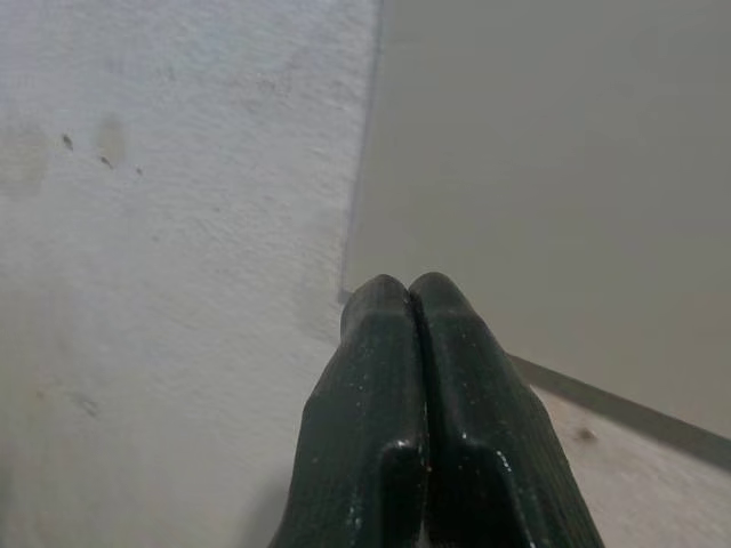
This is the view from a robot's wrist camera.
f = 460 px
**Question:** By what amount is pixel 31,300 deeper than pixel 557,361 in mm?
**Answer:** Roughly 210 millimetres farther from the camera.

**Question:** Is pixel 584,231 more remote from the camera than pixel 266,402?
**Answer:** No.

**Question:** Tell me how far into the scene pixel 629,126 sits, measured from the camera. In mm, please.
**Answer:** Maybe 109 millimetres.

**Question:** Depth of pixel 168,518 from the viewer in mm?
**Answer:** I'd say 309 millimetres.

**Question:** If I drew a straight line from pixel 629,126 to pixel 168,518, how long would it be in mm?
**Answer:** About 344 millimetres, straight-line.

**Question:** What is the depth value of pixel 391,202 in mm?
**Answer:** Roughly 151 millimetres.

